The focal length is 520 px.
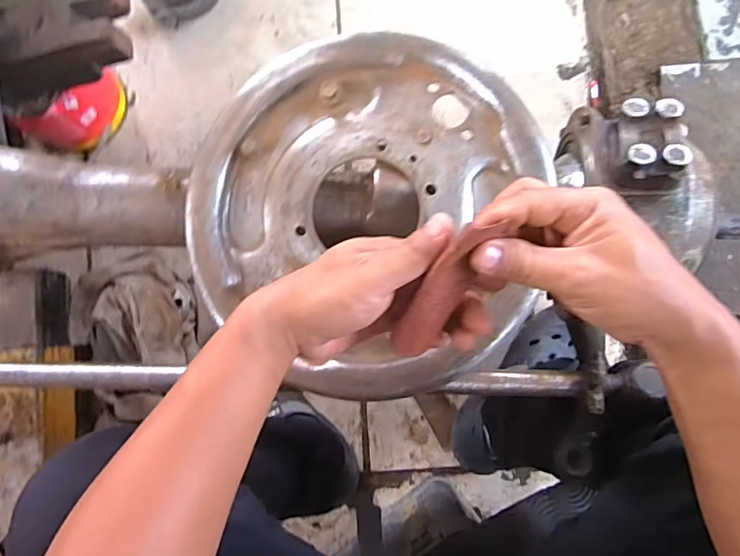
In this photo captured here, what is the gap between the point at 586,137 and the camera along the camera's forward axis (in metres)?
0.444

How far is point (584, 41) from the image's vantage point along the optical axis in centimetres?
82.5

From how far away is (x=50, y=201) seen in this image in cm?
44.9

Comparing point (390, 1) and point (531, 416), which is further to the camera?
point (390, 1)

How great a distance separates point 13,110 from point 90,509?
601 millimetres

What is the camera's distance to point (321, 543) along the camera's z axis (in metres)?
0.736

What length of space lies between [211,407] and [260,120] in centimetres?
26.2

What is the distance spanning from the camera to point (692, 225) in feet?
1.370

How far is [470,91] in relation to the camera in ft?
1.414

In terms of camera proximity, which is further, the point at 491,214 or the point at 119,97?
the point at 119,97

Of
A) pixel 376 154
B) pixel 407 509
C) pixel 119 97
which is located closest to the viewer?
pixel 376 154

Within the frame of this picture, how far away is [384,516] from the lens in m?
0.721

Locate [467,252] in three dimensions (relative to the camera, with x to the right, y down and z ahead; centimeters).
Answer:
(5.4, -1.4, 28.9)

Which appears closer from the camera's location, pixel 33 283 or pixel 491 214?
pixel 491 214

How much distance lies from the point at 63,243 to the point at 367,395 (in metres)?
0.314

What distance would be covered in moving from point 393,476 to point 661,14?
0.833 m

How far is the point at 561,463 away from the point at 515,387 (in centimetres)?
8.9

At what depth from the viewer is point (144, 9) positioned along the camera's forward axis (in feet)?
2.627

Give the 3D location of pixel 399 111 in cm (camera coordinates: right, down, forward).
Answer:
(2.5, -14.1, 43.9)

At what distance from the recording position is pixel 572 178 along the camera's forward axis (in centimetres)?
46.0

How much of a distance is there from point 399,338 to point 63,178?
341mm

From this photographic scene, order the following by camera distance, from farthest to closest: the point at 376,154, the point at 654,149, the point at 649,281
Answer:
1. the point at 376,154
2. the point at 654,149
3. the point at 649,281

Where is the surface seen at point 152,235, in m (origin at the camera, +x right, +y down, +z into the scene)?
(-0.194, -0.038, 0.462)
